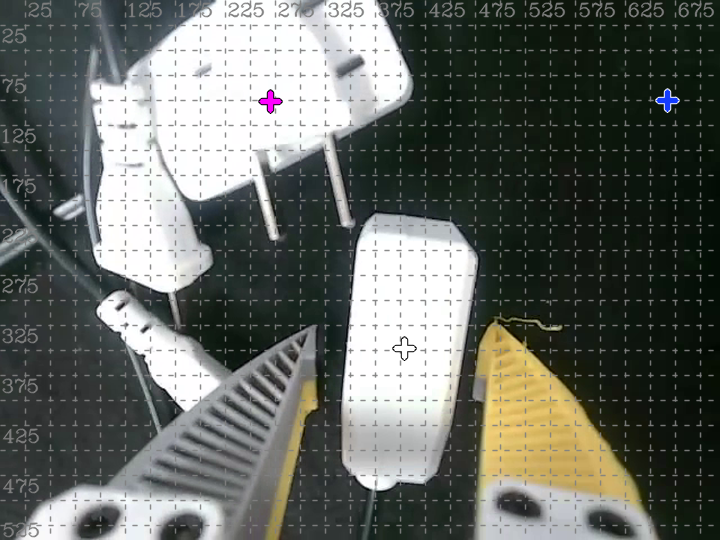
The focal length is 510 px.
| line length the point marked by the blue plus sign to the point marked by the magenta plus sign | 81 millimeters |
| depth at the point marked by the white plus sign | 93 millimeters |
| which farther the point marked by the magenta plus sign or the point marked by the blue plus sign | The point marked by the blue plus sign |
